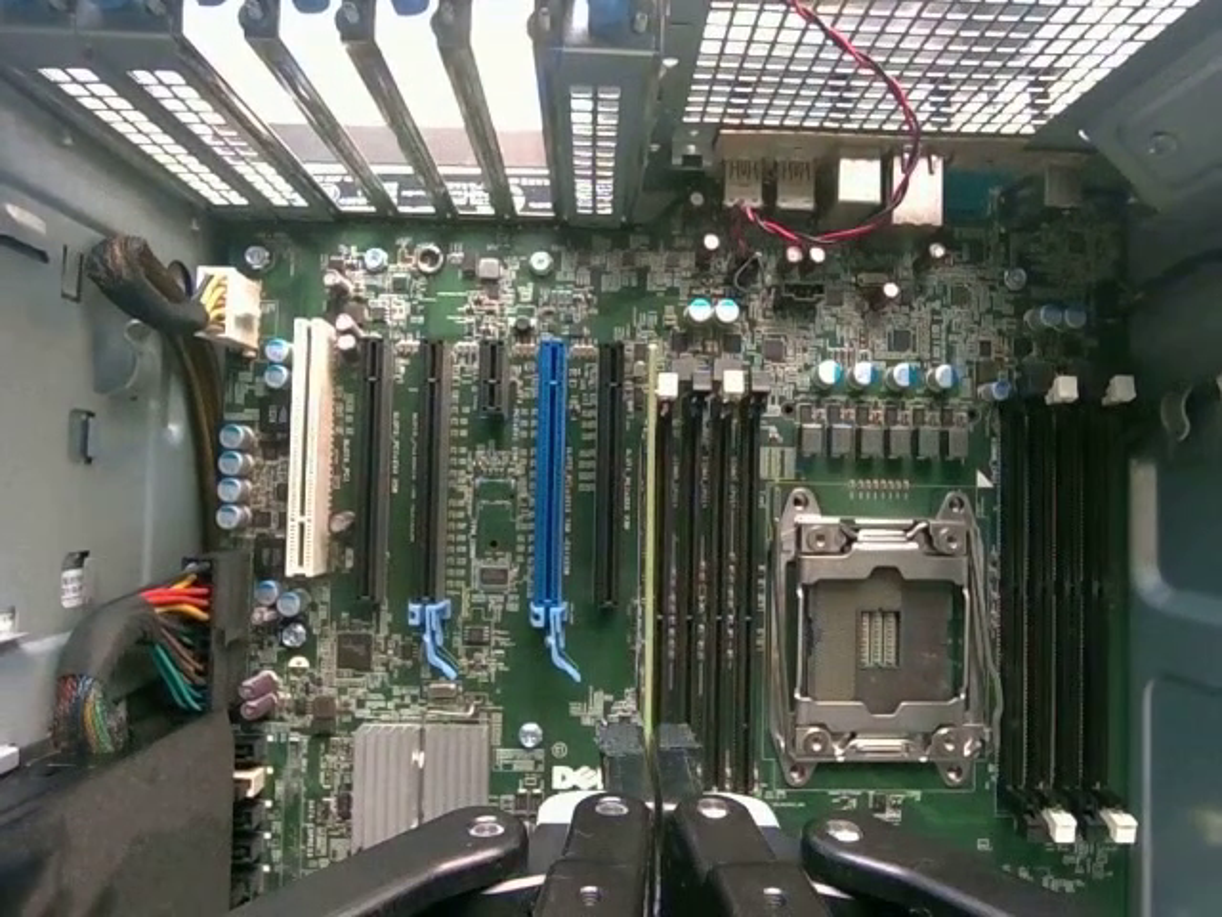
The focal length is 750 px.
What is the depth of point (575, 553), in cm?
26.5
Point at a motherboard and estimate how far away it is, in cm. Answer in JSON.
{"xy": [562, 486], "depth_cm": 26.1}
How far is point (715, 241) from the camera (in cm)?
25.7
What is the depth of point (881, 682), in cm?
26.2
